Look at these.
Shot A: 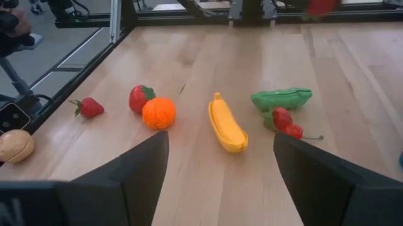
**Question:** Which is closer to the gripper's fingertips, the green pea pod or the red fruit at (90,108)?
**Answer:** green pea pod

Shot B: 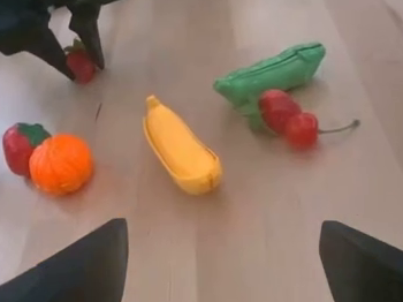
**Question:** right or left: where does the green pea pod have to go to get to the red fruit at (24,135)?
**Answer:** left

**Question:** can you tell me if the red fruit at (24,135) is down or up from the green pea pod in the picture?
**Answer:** down

